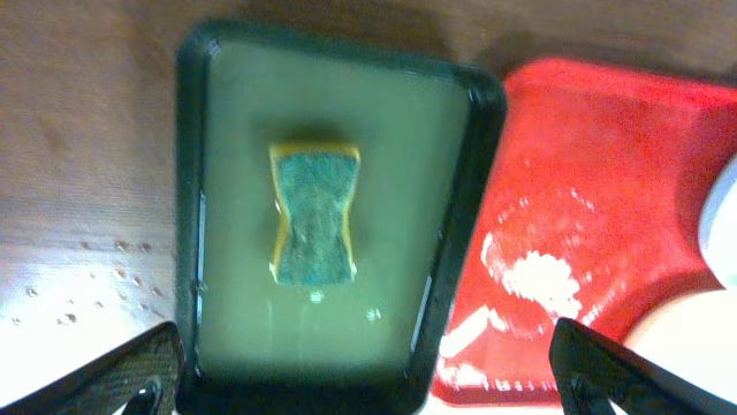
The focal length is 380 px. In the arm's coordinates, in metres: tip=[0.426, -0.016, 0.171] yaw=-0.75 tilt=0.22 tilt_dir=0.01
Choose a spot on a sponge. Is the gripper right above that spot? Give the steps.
Sponge: pixel (313, 168)
Spot straight below the gripper: (330, 189)
Gap right in the image ≈ -0.010 m
Gap up in the image ≈ 0.014 m
Image right, in the arm's axes = (cos(yaw), sin(yaw)) = (cos(-0.75), sin(-0.75)) = (0.732, -0.682)
Image up, in the arm's axes = (-sin(yaw), cos(yaw)) = (0.682, 0.732)
Move = gap right × image right + gap up × image up = -0.010 × (0.732, -0.682) + 0.014 × (0.682, 0.732) = (0.002, 0.017) m
New position = tip + move = (0.426, -0.016) + (0.002, 0.017) = (0.428, 0.001) m
Length of the move = √(0.002² + 0.017²) = 0.017 m
Lined up (within 0.02 m)? 0.017 < 0.02, so yes
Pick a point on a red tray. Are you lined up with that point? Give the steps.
Red tray: pixel (617, 145)
Spot straight below the gripper: (330, 189)
Gap right in the image ≈ 0.228 m
Gap up in the image ≈ 0.021 m
Image right, in the arm's axes = (cos(yaw), sin(yaw)) = (cos(-0.75), sin(-0.75)) = (0.732, -0.682)
Image up, in the arm's axes = (-sin(yaw), cos(yaw)) = (0.682, 0.732)
Move = gap right × image right + gap up × image up = 0.228 × (0.732, -0.682) + 0.021 × (0.682, 0.732) = (0.181, -0.140) m
New position = tip + move = (0.426, -0.016) + (0.181, -0.140) = (0.607, -0.156) m
Length of the move = √(0.181² + (-0.140)²) = 0.229 m
Lined up (within 0.02 m)? 0.229 ≥ 0.02, so no
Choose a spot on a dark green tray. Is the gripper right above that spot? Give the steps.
Dark green tray: pixel (205, 397)
Spot straight below the gripper: (330, 189)
Gap right in the image ≈ -0.100 m
Gap up in the image ≈ -0.167 m
Image right, in the arm's axes = (cos(yaw), sin(yaw)) = (cos(-0.75), sin(-0.75)) = (0.732, -0.682)
Image up, in the arm's axes = (-sin(yaw), cos(yaw)) = (0.682, 0.732)
Move = gap right × image right + gap up × image up = -0.100 × (0.732, -0.682) + (-0.167) × (0.682, 0.732) = (-0.187, -0.054) m
New position = tip + move = (0.426, -0.016) + (-0.187, -0.054) = (0.239, -0.070) m
Length of the move = √((-0.187)² + (-0.054)²) = 0.195 m
Lined up (within 0.02 m)? 0.195 ≥ 0.02, so no
